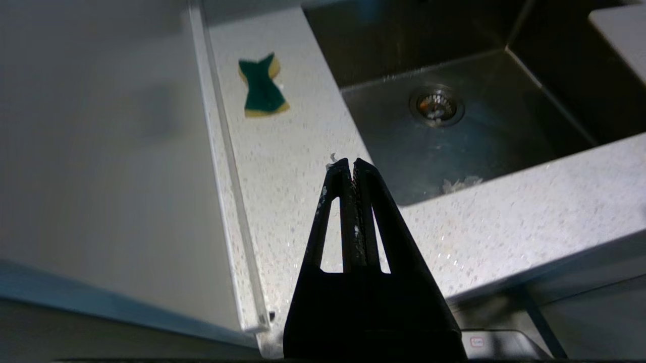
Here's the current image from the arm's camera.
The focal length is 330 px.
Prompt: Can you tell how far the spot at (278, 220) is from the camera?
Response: The spot at (278, 220) sits about 0.367 meters away.

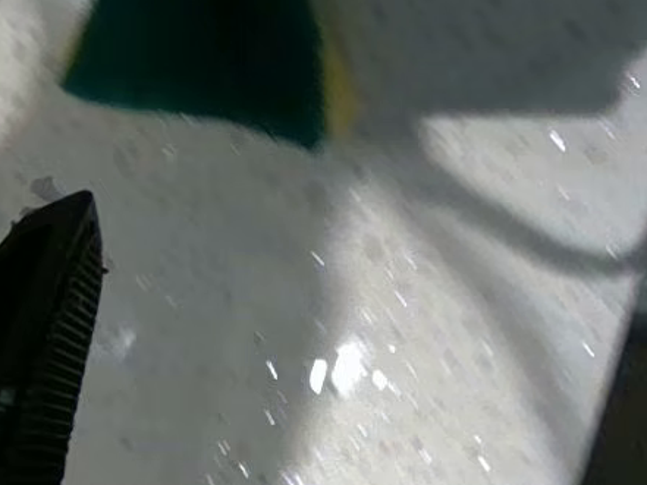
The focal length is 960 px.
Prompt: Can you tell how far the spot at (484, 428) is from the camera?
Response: The spot at (484, 428) sits about 0.245 meters away.

